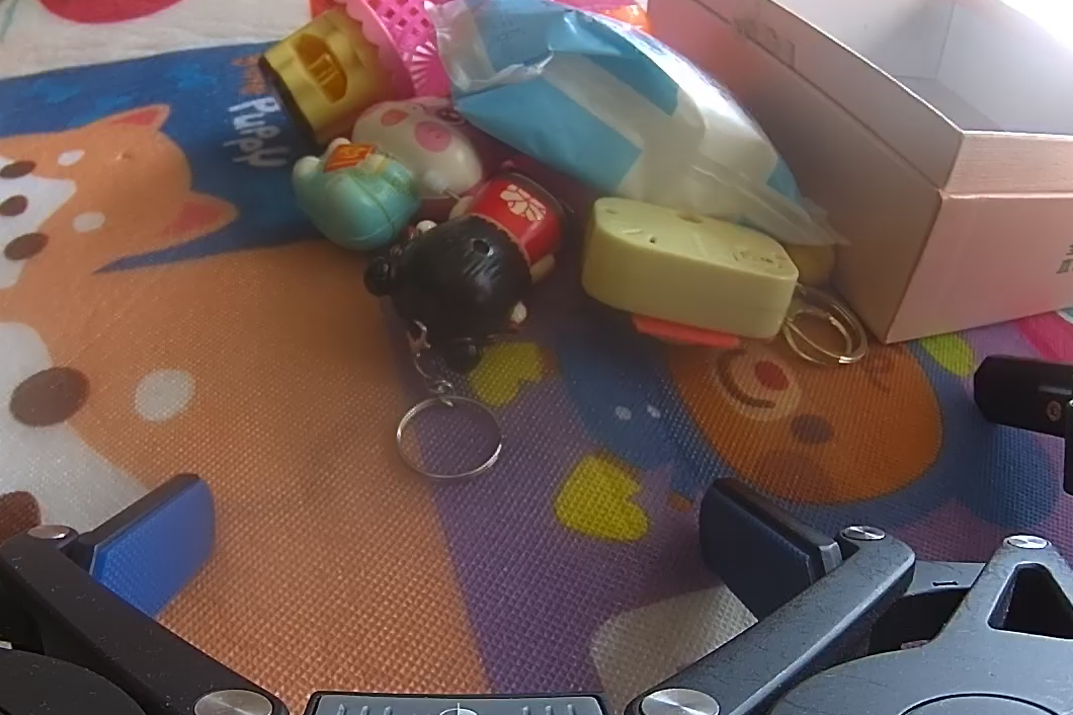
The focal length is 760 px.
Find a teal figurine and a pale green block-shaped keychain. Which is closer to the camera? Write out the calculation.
Teal figurine: at (357, 200), depth ~ 21.1 cm
Pale green block-shaped keychain: at (691, 270), depth ~ 17.8 cm
Depths: 17.8 < 21.1
Closer to the camera: pale green block-shaped keychain
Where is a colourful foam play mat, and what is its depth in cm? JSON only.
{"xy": [271, 448], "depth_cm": 17.2}
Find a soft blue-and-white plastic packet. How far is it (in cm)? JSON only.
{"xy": [615, 113], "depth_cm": 20.4}
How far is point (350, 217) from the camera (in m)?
0.212
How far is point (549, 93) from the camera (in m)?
0.203
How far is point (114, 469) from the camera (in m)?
0.164
